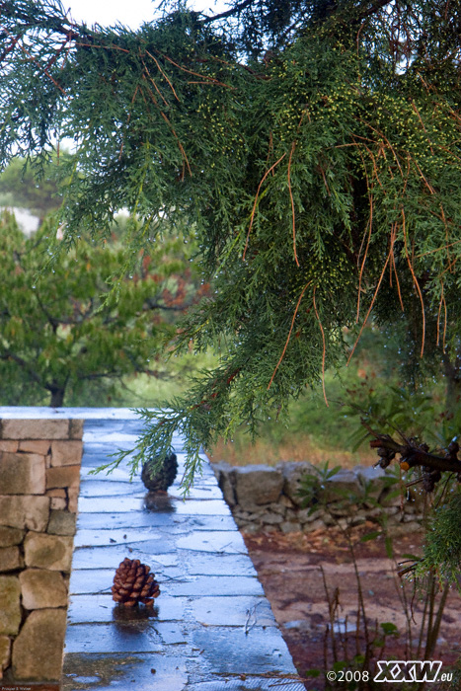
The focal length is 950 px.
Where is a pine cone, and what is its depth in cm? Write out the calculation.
Location: (134, 583)
Endpoints: (120, 562), (148, 604)
Span in the image = √((148 - 120)² + (604 - 562)²) = 50 px
Actual span ≈ 11.0 cm
Distance = focal length · actual span / span in the image = 950 · 11.0 / 50 = 209.0 cm
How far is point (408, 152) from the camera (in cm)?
129.8
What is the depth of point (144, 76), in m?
1.269
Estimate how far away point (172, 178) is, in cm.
130.0
